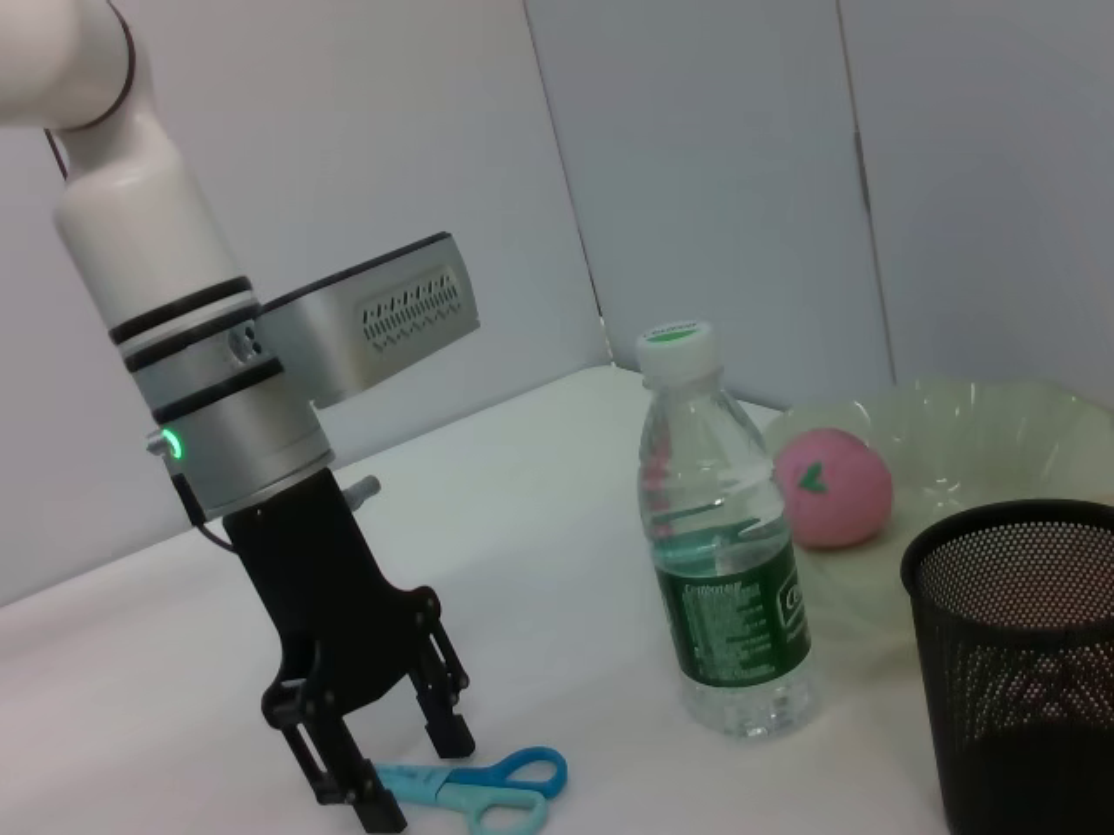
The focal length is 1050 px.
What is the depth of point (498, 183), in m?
0.929
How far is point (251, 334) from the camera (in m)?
0.409
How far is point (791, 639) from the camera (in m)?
0.441
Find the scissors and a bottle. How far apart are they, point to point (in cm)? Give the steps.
Scissors: pixel (470, 792), depth ≈ 45.5 cm
Bottle: pixel (709, 496), depth ≈ 41.9 cm
Difference across the image ≈ 16.2 cm
Depth difference = 45.5 - 41.9 = 3.6 cm
Total distance = √(difference across the image² + depth difference²) = √(16.2² + 3.6²) = 16.6 cm
